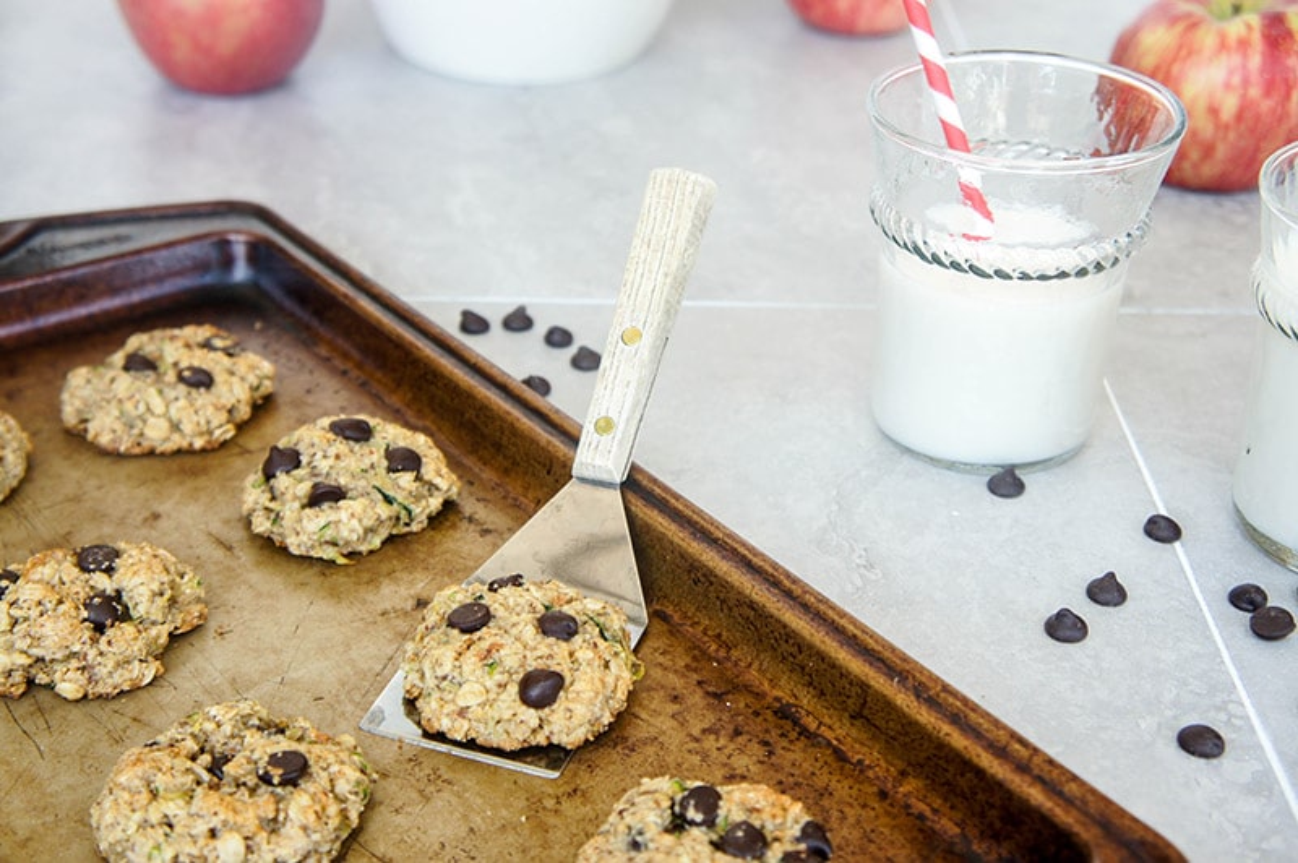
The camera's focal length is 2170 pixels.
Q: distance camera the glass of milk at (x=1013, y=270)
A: 60.0 centimeters
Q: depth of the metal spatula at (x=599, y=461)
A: 57.9 centimeters
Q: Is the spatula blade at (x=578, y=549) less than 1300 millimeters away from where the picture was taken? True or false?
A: True
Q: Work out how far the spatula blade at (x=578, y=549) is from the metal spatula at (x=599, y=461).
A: 2.5 centimeters
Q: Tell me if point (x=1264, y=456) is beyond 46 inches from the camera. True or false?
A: False
